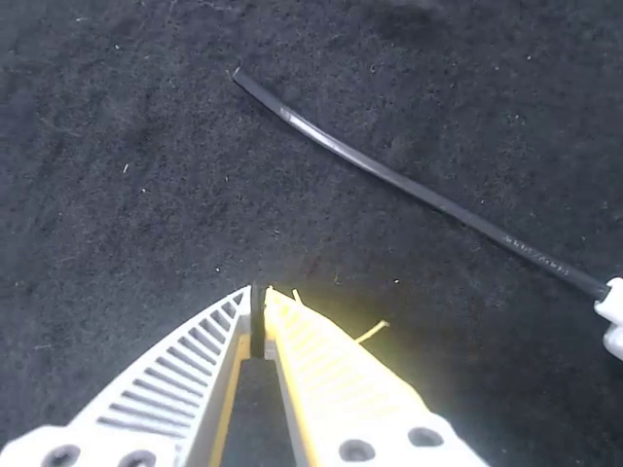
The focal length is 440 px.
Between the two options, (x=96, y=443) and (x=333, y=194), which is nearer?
(x=96, y=443)

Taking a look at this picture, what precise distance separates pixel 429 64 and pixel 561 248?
0.220 ft

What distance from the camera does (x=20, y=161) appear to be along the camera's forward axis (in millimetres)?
149

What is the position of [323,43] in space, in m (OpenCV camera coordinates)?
(0.007, -0.059, 0.143)

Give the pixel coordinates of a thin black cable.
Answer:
(418, 190)

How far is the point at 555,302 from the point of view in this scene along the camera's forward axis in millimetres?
125

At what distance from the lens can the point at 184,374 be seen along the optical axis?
0.091 m

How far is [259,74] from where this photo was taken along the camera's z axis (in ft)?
0.472

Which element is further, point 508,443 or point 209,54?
point 209,54

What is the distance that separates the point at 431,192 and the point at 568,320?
0.052 m

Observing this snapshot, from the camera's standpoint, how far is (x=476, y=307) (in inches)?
5.01

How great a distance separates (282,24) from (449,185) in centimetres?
7.5

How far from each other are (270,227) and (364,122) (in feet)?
0.144

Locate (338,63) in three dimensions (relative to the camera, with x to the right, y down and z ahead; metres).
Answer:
(0.012, -0.052, 0.142)

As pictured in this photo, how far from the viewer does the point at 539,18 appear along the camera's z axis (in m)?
0.136

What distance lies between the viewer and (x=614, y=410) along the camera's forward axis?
12.0 centimetres

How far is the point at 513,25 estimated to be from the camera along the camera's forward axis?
0.450 ft

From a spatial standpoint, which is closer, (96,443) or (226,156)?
(96,443)
